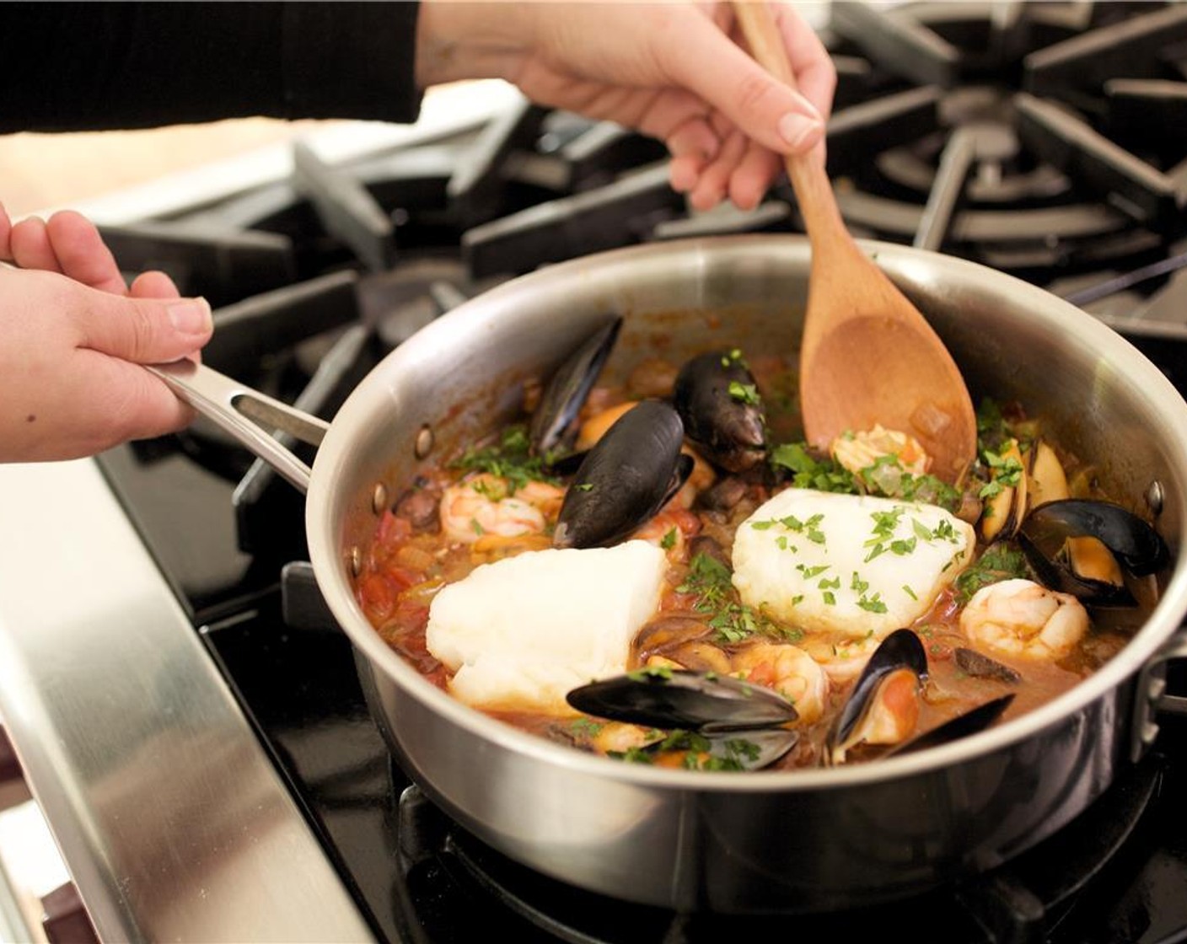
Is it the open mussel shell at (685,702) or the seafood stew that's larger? The seafood stew.
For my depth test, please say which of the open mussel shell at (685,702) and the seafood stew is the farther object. The seafood stew.
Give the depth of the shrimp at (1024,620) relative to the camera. ~63.0 centimeters.
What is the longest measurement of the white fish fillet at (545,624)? ~7.7 centimeters.
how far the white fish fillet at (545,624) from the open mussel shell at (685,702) ~7.0 centimeters.
